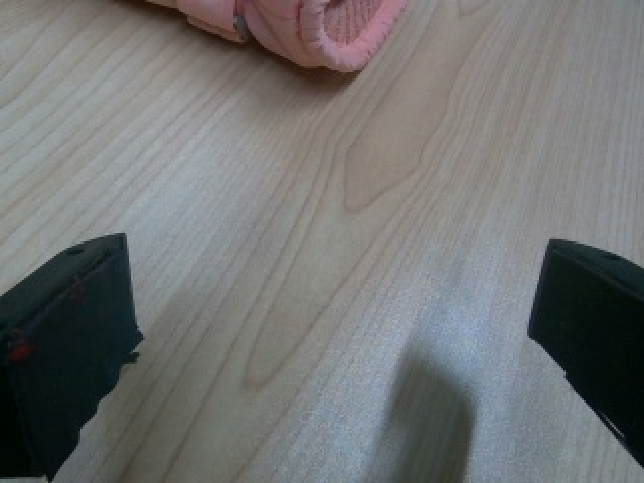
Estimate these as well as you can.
What's the front-to-back distance from the spot at (200,310) to the spot at (405,37), relative to the camera? I need it in cm. Just the number.

7.8

Along the optical axis, what's the offset from the spot at (292,423) to the spot at (608,121)? I need it in cm. Just the number.

8.2

Checking: how far is the spot at (218,445) from my camera right now? I need it in cm. Just the number.

9.2

